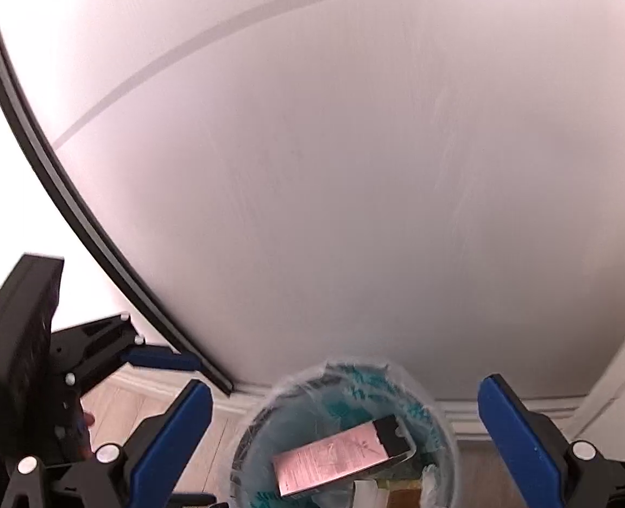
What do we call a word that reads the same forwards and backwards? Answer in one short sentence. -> It is called a palindrome.
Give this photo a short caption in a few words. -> Robot gripper above a lined bin
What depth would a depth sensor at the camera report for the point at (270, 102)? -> The point at (270, 102) sits about 221 mm away.
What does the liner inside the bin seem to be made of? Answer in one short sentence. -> It seems to be made of thin, see-through plastic.
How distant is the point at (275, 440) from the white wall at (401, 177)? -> It comes to 320 mm.
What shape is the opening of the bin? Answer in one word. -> Round
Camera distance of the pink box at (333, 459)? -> It's about 308 mm away.
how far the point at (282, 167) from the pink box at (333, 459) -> approx 295 mm
